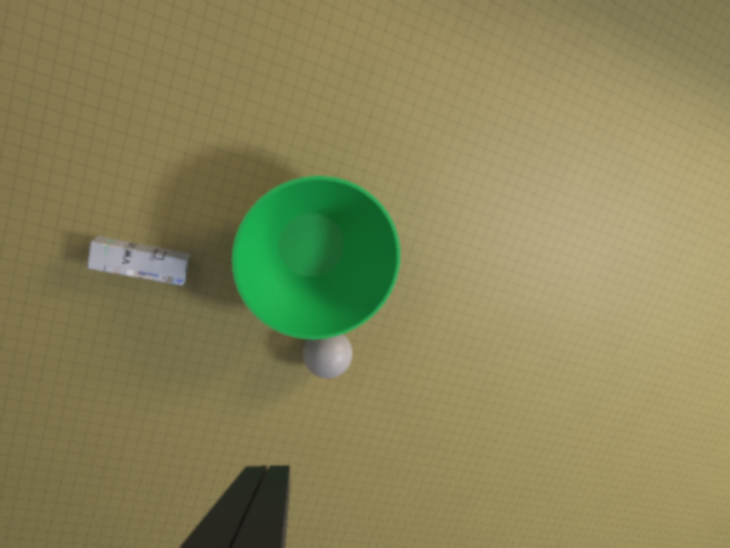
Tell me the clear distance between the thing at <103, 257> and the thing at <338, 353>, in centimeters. 14.6
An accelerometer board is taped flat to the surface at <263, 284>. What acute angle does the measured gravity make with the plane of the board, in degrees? 33
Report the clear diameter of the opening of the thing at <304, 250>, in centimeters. 15.8
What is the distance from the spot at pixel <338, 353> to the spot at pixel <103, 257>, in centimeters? 25.6
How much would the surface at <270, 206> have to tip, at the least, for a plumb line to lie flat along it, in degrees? 30
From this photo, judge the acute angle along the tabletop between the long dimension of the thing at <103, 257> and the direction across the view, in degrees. 16
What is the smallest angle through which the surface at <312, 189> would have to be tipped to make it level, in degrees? 60
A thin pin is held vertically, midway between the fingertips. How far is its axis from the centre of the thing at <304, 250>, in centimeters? 6.5
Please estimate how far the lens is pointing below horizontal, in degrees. 69
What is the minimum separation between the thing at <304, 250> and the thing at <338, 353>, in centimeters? 2.9
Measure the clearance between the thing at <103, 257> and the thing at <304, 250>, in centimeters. 6.3
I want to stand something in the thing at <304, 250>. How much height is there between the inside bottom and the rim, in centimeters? 6.8
